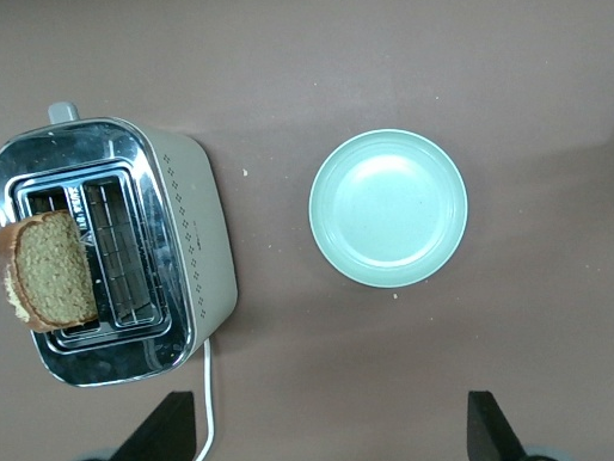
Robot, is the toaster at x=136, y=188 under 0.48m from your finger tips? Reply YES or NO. YES.
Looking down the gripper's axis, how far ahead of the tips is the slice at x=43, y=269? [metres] ~0.238m.
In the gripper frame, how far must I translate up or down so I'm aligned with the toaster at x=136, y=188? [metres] Up 0.074m.
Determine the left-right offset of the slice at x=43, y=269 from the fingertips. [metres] Left 0.269m.
